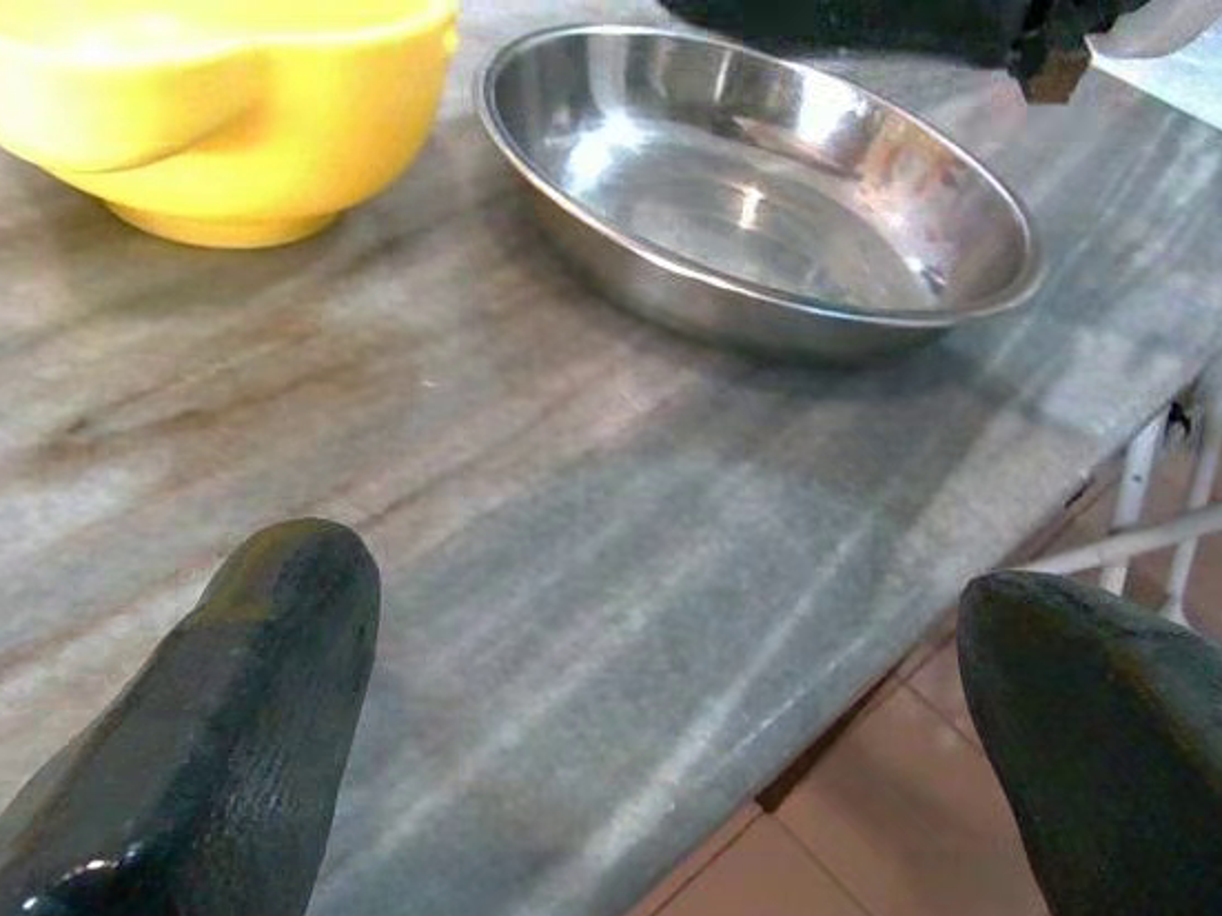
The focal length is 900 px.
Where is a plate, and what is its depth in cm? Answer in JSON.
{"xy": [759, 191], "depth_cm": 28.5}
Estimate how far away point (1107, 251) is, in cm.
33.6
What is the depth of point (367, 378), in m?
0.190
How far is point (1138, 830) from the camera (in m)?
0.070
